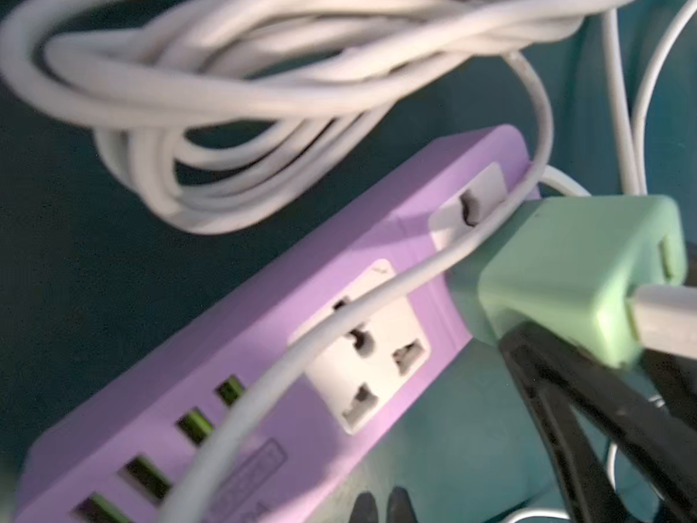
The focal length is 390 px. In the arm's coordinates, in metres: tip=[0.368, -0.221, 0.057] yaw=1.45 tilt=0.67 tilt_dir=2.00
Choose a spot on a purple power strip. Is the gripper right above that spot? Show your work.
Purple power strip: at (253, 311)
Spot straight below the gripper: (353, 468)
Error right in the image: about -0.023 m
Error up in the image: about 0.042 m
Image right, in the arm's axes = (cos(yaw), sin(yaw)) = (cos(1.45), sin(1.45)) = (0.121, 0.993)
Image up, in the arm's axes = (-sin(yaw), cos(yaw)) = (-0.993, 0.121)
Move = error right * image right + error up * image up = -0.023 * (0.121, 0.993) + 0.042 * (-0.993, 0.121) = (-0.044, -0.018) m
Target = tip + move = (0.368, -0.221) + (-0.044, -0.018) = (0.324, -0.239) m
Distance to move = sqrt((-0.044)^2 + (-0.018)^2) = 0.048 m
Lined up (within 0.02 m)? 0.048 >= 0.02, so no
